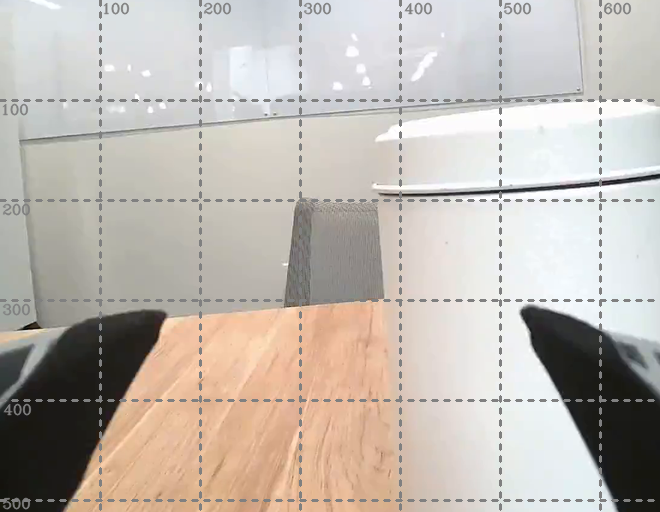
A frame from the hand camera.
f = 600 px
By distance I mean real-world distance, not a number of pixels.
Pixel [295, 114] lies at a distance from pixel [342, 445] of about 2.4 metres.
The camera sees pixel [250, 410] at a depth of 0.6 metres.
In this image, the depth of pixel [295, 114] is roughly 2.8 metres.
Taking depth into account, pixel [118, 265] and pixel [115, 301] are 0.2 metres apart.
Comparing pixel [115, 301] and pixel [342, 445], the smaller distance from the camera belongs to pixel [342, 445].
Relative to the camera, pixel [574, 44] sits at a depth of 2.6 metres.
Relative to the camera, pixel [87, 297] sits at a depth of 3.0 metres.
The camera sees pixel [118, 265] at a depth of 3.0 metres.
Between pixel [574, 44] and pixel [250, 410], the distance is 2.6 metres.
